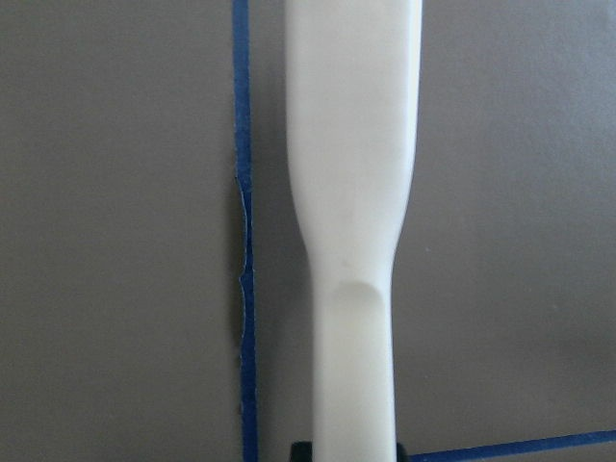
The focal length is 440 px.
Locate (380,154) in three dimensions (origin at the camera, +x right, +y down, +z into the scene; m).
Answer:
(0.027, -0.029, 0.170)

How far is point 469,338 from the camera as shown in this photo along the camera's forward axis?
32.0 cm

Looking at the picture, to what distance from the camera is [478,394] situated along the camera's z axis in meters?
0.327

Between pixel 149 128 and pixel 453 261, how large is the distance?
0.218 meters

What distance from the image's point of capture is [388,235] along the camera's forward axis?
0.174 m

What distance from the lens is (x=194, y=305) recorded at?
0.287 metres

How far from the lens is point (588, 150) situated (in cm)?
31.6

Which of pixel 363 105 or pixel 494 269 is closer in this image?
pixel 363 105

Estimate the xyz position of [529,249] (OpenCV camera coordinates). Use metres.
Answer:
(0.158, 0.015, 0.319)

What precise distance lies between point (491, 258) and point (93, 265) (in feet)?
0.868

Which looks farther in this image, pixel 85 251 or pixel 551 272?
pixel 551 272

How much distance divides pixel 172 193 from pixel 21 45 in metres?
0.117

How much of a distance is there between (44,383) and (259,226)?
0.166 metres

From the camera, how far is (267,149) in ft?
0.922

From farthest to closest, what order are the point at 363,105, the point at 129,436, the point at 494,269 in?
the point at 494,269
the point at 129,436
the point at 363,105

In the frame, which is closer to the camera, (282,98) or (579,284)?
(282,98)

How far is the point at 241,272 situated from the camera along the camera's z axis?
28.9cm

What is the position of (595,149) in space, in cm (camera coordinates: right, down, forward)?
(20.4, -5.7, 31.7)

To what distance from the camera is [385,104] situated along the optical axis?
0.170 m

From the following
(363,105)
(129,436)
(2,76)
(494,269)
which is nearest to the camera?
(363,105)

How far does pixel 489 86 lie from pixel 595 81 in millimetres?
80

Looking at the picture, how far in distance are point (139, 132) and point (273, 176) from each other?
0.279 ft

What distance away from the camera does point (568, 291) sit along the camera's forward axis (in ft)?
1.076
